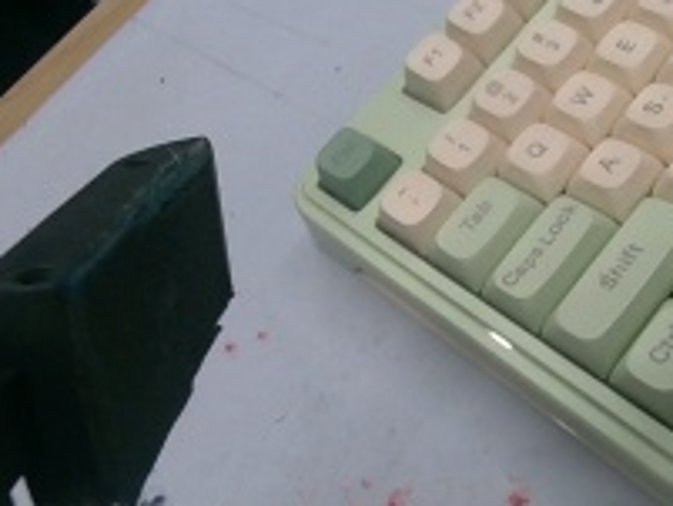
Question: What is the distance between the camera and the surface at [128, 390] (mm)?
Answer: 82

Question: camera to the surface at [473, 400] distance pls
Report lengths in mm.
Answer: 186

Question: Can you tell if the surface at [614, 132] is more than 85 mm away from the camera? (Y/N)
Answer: Y

